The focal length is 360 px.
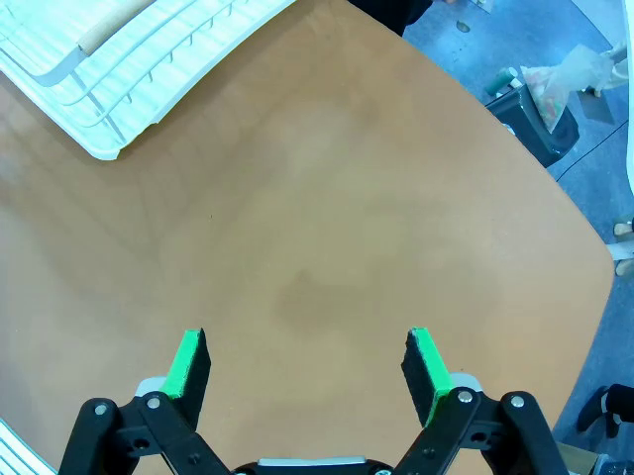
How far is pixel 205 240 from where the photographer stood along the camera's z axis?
0.967ft

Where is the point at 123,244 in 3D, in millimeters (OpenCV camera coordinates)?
(-169, 0, 281)

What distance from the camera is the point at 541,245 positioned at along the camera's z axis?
14.25 inches

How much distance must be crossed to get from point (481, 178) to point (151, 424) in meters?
0.371

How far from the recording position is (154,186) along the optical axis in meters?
0.291

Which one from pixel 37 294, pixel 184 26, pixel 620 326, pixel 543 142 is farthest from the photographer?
pixel 620 326

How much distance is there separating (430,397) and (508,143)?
363mm

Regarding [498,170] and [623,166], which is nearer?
[498,170]

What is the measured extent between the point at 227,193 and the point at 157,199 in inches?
2.49

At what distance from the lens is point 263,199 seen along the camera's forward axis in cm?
30.8

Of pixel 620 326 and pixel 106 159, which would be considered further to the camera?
pixel 620 326

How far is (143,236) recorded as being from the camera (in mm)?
285

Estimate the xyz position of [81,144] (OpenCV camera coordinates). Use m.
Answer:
(-0.216, -0.092, 0.270)

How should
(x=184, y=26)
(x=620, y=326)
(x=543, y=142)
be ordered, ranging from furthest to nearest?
(x=620, y=326) → (x=543, y=142) → (x=184, y=26)

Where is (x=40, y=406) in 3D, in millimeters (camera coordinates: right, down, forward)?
(-267, 155, 244)

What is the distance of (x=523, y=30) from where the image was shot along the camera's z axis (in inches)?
55.08

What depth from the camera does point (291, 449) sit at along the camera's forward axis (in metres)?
0.286

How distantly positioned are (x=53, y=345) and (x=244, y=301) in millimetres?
189

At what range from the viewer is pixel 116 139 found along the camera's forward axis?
0.928ft

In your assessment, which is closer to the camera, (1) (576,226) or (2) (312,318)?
(2) (312,318)

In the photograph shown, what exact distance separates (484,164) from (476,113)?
64 millimetres

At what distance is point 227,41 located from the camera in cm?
31.6

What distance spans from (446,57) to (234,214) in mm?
1343
